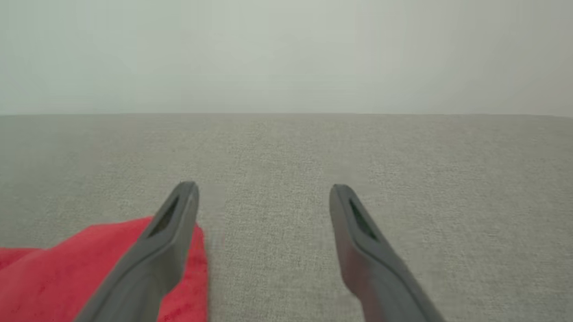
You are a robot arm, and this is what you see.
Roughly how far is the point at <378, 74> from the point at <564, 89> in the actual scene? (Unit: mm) 309 millimetres
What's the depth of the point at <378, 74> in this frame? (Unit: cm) 59.0 centimetres
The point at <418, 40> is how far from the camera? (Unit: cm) 55.2 centimetres
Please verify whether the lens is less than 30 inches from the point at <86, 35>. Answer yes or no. yes
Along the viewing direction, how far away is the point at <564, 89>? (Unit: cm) 57.5 centimetres
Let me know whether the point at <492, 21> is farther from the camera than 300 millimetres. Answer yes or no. yes
